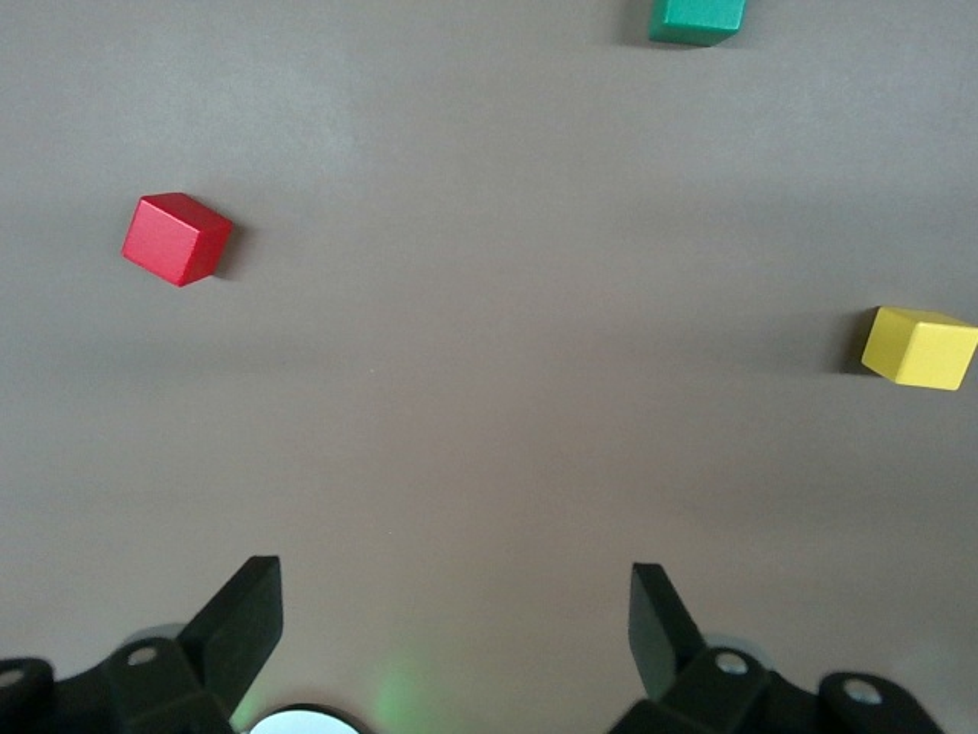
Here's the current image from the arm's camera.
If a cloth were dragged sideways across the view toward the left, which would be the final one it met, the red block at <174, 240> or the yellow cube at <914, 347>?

The red block.

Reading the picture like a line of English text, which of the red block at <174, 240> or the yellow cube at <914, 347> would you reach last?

The yellow cube.

